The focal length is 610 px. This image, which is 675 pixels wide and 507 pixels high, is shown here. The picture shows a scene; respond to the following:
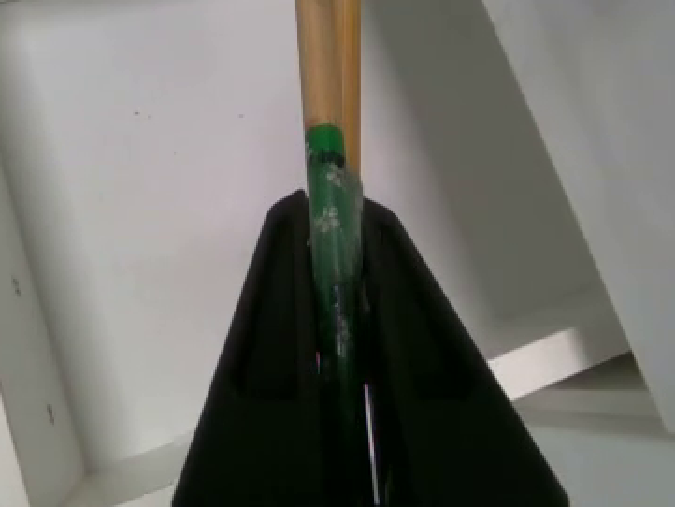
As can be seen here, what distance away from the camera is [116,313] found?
0.343m

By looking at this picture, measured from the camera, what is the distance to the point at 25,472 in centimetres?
20.6

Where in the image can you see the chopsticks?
(322,27)

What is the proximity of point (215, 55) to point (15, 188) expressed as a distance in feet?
0.484

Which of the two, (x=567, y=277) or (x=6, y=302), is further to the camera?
(x=567, y=277)

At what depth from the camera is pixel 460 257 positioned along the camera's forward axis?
0.395 metres

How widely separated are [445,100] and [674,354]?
24.9 centimetres

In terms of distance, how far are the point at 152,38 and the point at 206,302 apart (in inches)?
6.77

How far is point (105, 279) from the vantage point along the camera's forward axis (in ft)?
1.130

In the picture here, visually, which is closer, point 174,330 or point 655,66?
point 655,66

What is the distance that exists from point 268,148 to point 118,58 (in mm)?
110

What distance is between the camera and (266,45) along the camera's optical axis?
39.2 cm

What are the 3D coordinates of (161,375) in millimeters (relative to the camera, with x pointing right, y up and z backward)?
(-101, -69, -342)

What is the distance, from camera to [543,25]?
0.718ft

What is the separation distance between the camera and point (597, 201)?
221 mm

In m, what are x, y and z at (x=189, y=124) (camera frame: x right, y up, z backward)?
(-0.093, 0.080, -0.372)

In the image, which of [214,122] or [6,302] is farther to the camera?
[214,122]

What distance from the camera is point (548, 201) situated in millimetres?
420
